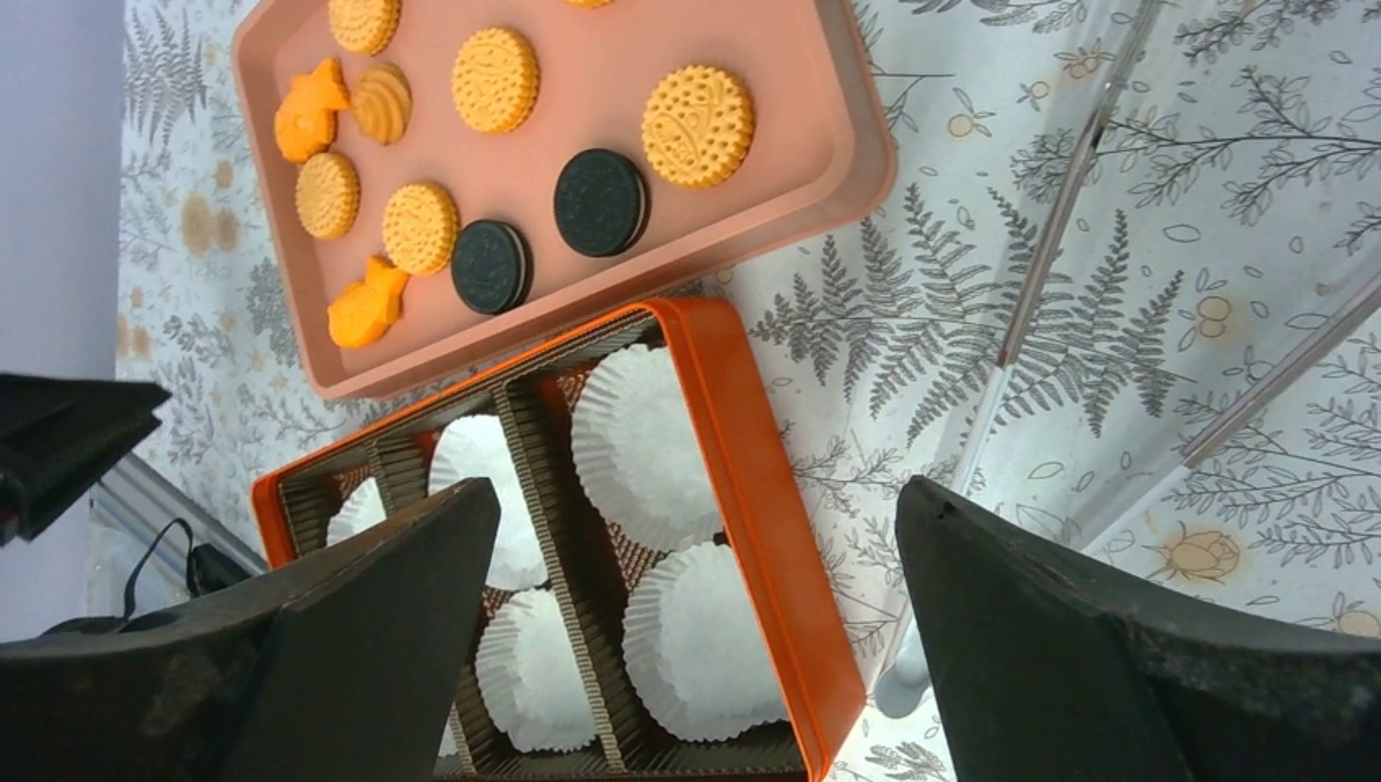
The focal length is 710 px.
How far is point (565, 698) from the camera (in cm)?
36.5
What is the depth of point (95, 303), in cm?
62.5
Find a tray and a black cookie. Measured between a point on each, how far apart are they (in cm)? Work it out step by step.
Tray: at (813, 180), depth: about 27.1 cm
Black cookie: at (601, 186), depth: about 30.5 cm
Difference in the image plane: about 8.7 cm
Depth difference = 30.5 - 27.1 = 3.4 cm
Distance = sqrt(difference in the image plane^2 + depth difference^2) = sqrt(8.7^2 + 3.4^2) = 9.3 cm
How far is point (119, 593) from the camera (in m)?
0.674
